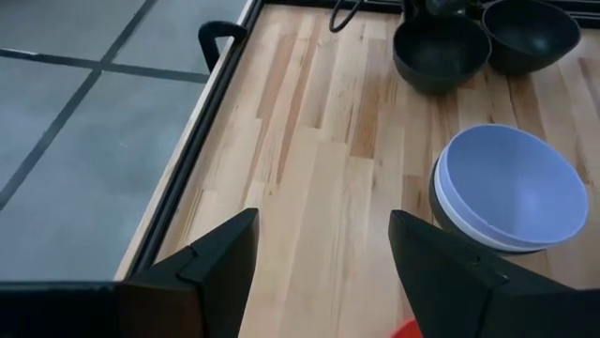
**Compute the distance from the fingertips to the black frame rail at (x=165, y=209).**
About 15.2 in straight-line.

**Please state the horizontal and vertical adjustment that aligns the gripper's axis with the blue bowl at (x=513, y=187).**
You'd move 10.3 in right and 3.8 in down.

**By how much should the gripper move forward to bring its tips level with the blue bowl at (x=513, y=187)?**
Around 10.3 in to go.

